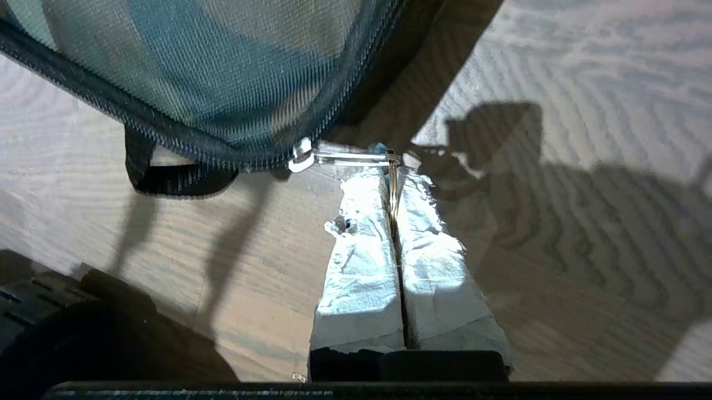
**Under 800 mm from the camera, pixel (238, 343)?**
Yes

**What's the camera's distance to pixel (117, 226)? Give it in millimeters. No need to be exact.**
345 mm

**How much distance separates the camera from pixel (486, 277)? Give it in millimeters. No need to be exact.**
293 mm

